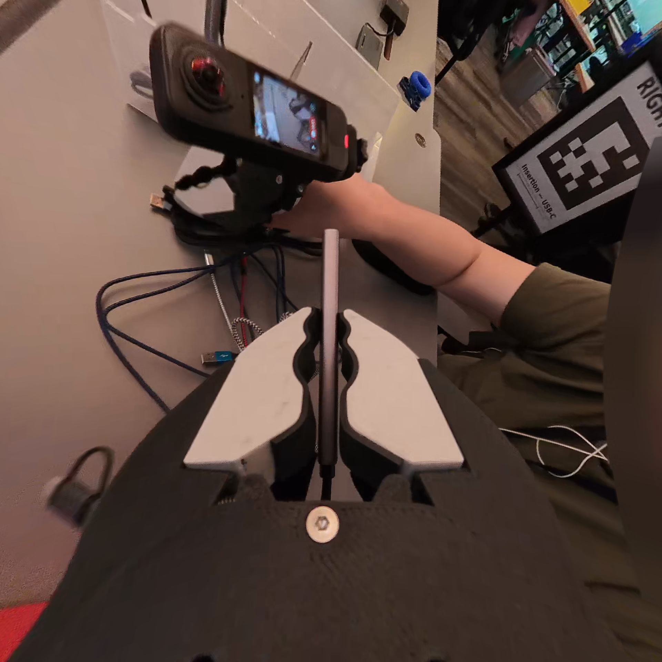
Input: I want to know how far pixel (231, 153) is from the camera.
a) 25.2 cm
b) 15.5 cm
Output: b) 15.5 cm
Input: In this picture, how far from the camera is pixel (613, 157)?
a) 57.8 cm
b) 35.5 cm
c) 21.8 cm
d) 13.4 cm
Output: a) 57.8 cm
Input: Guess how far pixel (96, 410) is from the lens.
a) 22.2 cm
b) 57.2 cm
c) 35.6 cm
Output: a) 22.2 cm
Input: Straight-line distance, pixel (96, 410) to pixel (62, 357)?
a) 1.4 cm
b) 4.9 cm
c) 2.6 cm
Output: b) 4.9 cm
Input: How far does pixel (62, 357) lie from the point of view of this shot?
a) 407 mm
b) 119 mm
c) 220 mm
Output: c) 220 mm
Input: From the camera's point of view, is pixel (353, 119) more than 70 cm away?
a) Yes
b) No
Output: b) No
